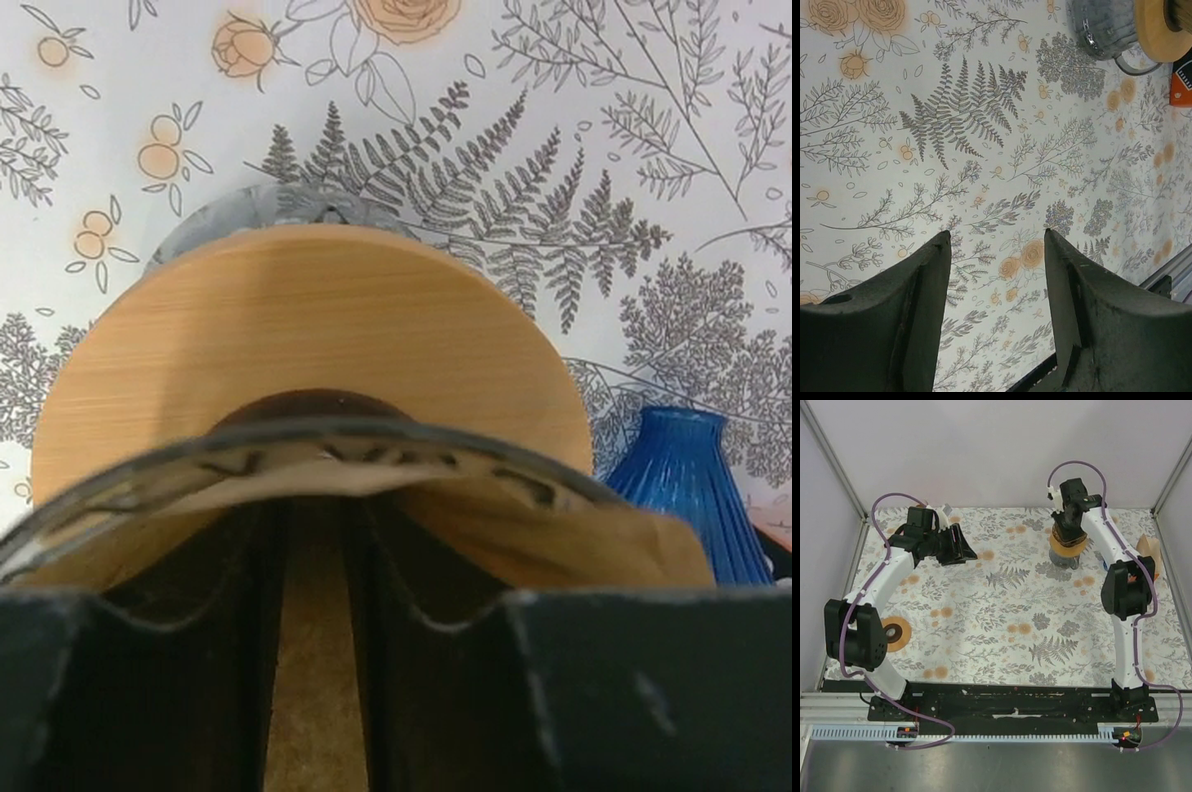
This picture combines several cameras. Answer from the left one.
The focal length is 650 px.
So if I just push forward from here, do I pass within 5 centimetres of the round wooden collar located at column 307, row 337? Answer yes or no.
yes
